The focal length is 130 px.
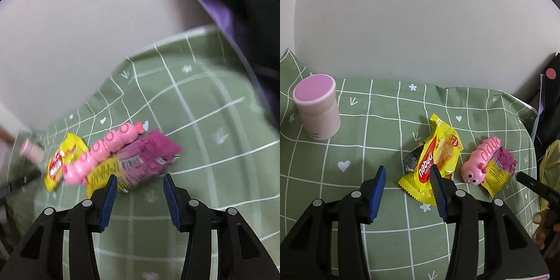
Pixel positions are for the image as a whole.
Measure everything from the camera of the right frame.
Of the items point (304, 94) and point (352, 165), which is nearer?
point (304, 94)

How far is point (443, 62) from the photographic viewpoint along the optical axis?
0.201 metres

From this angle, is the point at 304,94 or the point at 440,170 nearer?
the point at 304,94

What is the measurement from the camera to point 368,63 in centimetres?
17.5

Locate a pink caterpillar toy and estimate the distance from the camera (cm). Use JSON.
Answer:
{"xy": [481, 164], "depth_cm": 16.9}

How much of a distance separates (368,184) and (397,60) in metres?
0.187

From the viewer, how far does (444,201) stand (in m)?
0.077

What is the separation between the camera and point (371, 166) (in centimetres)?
14.2

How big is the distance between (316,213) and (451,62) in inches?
10.40

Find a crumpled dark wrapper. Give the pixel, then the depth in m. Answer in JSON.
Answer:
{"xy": [411, 160], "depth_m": 0.152}

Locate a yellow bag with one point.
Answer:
[552,172]

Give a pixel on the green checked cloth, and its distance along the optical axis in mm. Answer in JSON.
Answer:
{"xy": [356, 164], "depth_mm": 137}

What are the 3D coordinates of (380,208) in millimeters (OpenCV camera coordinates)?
(-40, 73, 122)

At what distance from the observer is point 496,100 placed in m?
0.252

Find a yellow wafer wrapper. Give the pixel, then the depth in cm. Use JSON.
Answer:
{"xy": [436, 159], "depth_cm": 16.8}

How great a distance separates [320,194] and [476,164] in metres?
0.195

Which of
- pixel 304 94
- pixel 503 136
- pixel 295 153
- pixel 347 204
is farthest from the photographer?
pixel 503 136

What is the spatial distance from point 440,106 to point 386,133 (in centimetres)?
12.5

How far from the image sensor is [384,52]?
6.56 inches

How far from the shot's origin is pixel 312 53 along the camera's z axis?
0.120 meters

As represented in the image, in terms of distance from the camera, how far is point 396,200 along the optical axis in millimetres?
134

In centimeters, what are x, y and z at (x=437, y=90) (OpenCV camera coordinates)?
(3.5, -9.7, 24.5)

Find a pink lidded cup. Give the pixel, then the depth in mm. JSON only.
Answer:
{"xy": [317, 108], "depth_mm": 93}
